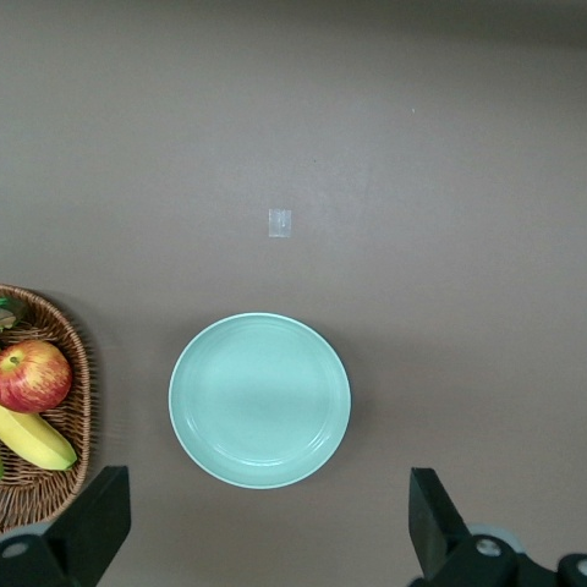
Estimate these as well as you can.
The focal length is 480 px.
The gap from the gripper tips to the plate near <261, 394> is around 14.7 inches.
From the end effector fingertips to the red-yellow apple near <29, 376> it is 15.7 inches.
